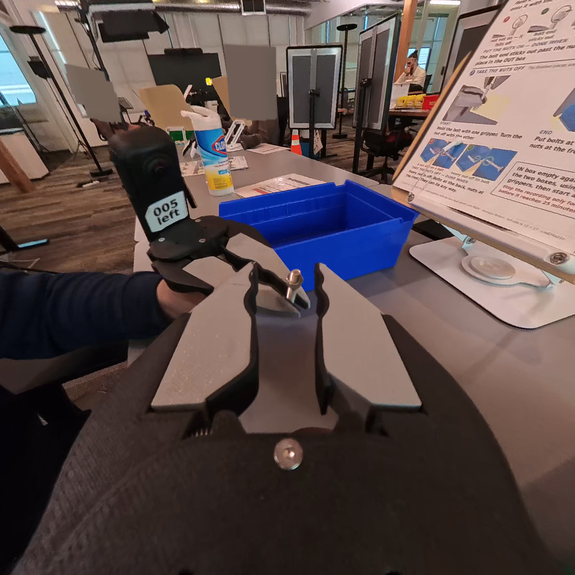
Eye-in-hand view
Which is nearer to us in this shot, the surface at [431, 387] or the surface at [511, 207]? I'd say the surface at [431, 387].
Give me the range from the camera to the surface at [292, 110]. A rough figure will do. Maybe 125 cm.
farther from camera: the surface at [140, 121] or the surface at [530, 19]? Looks like the surface at [140, 121].
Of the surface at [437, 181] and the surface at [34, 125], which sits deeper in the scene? The surface at [34, 125], it's more distant.
